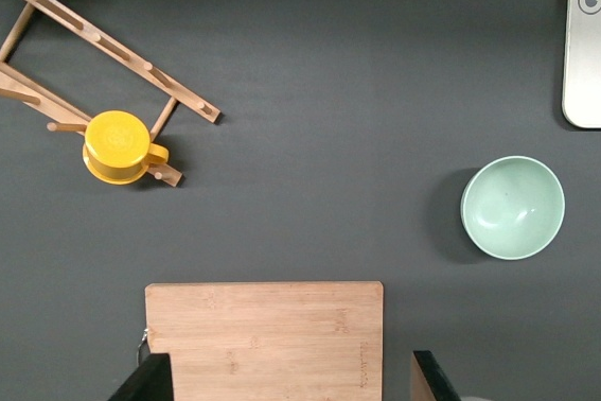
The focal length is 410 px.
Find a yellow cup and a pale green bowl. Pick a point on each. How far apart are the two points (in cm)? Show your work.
Yellow cup: at (119, 150), depth ≈ 45.9 cm
Pale green bowl: at (512, 199), depth ≈ 57.6 cm
Offset across the image ≈ 49.9 cm
Depth offset = 57.6 − 45.9 = 11.7 cm
Straight-line distance = √(offset across the image² + depth offset²) = √(49.9² + 11.7²) = 51.3 cm
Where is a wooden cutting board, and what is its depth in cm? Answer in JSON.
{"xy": [277, 361], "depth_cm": 58.5}
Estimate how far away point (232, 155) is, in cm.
56.9
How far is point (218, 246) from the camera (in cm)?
58.0
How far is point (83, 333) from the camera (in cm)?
58.6
